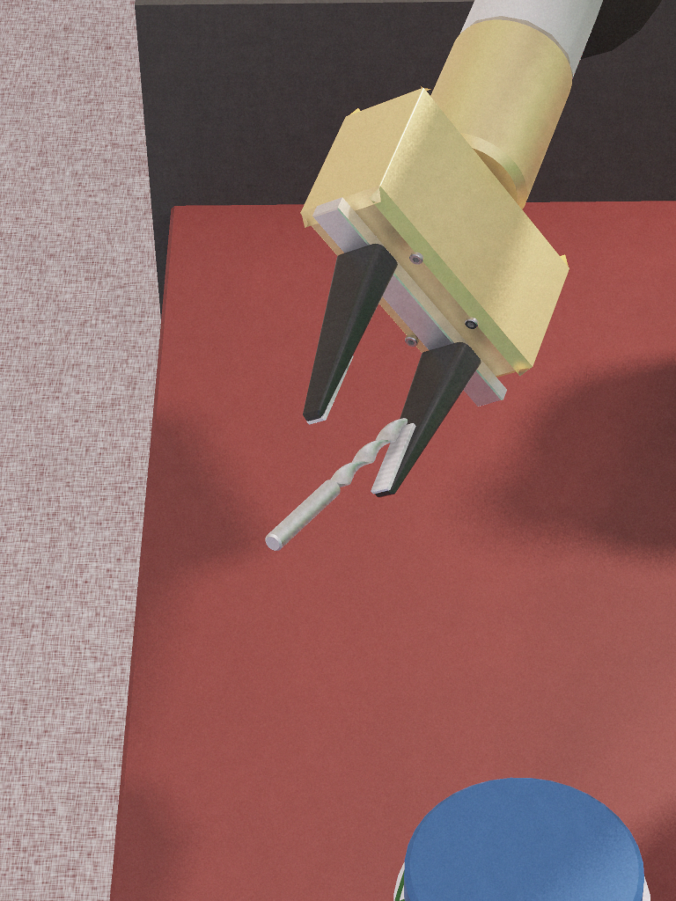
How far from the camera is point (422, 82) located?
1277 millimetres

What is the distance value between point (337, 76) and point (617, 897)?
21.33 inches

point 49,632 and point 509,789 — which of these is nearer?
point 509,789

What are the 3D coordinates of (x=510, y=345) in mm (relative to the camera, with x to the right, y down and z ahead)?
(62, -38, 927)

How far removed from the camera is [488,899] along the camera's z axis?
85.8cm

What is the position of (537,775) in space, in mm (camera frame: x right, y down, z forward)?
(81, 132, 1049)

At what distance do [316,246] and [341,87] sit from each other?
0.082m

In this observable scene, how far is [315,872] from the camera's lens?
101.5 cm

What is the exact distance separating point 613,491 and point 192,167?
0.964 feet

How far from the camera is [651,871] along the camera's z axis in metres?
1.013

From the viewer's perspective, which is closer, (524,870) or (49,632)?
(524,870)

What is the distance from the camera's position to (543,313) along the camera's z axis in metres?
0.945

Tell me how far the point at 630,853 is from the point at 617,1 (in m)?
0.348

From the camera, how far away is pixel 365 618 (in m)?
1.115

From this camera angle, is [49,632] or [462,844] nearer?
[462,844]

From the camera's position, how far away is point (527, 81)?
0.960 m

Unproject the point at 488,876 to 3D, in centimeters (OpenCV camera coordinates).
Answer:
(5.0, 14.2, 86.5)

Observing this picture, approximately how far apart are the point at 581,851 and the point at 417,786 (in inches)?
7.15

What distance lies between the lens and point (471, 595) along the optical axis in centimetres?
112.4

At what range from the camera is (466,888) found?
86.1 centimetres

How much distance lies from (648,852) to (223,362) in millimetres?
347
